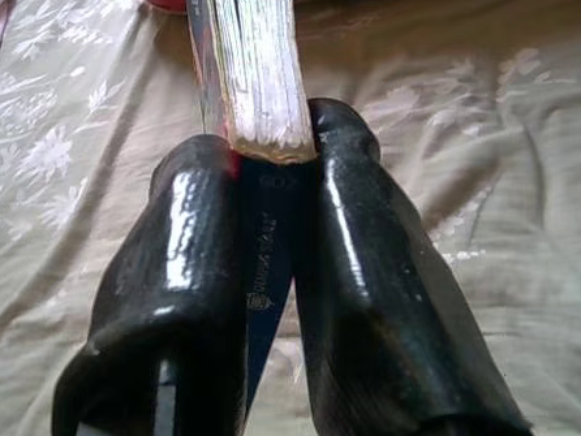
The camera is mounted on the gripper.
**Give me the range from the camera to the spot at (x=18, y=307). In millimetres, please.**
Approximately 491 mm.

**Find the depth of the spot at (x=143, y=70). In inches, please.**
The camera is 26.5 in from the spot at (x=143, y=70).

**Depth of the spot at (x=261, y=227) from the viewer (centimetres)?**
Around 8.0 cm.

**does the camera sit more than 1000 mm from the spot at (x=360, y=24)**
No

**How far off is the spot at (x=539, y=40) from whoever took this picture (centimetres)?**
51.8 cm or so.

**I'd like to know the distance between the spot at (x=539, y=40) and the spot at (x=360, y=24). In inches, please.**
Best guess: 7.6 in.

